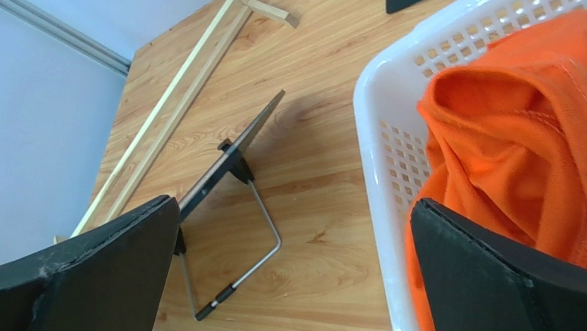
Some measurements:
Measured from the camera, the orange t-shirt @ (577, 124) is 15.5 centimetres away.
Along the optical axis, the basket @ (373, 114) is offset behind point (462, 199) by 10.2 centimetres.
The depth of point (256, 6) exceeds that of point (466, 243) by 53.8 centimetres.
The direct distance between point (246, 2) and the orange t-shirt @ (577, 124) works out to 59.1 centimetres.
Looking at point (382, 190) and point (189, 127), the camera sits closer to point (382, 190).
